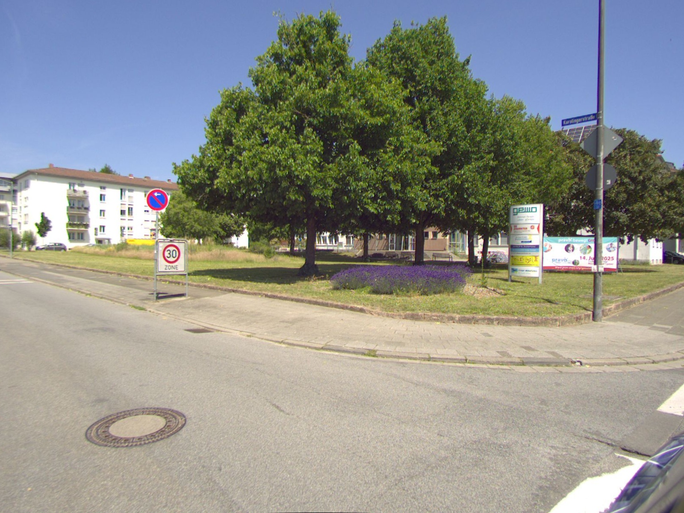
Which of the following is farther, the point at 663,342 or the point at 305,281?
the point at 305,281

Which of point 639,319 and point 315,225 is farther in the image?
point 315,225

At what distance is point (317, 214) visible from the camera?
17.7 metres

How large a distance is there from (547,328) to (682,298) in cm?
939

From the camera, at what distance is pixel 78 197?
72042mm

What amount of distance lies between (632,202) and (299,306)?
27038 mm

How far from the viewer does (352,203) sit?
14413 mm

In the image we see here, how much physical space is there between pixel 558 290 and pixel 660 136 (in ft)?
81.8

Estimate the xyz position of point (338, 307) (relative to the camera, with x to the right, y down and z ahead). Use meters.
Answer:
(-0.10, 1.15, 9.95)

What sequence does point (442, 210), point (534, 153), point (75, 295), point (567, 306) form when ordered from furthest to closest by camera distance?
point (534, 153) > point (442, 210) > point (75, 295) > point (567, 306)

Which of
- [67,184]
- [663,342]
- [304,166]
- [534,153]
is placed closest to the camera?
[663,342]

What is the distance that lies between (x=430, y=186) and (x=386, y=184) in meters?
4.90

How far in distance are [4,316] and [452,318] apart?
30.0 ft

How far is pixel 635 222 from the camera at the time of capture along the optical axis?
29.7m

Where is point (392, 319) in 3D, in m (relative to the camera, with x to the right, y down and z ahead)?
(1.01, 1.25, 8.77)

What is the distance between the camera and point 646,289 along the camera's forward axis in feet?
46.2

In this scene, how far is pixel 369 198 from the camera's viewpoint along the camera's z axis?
16.7 meters

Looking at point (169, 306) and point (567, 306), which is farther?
point (169, 306)

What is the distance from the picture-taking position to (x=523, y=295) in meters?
11.6

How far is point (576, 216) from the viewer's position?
2909 cm

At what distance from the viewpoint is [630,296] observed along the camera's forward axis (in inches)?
483

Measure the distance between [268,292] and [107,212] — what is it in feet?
255

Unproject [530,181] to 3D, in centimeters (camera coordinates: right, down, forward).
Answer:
(977, -372, 2253)
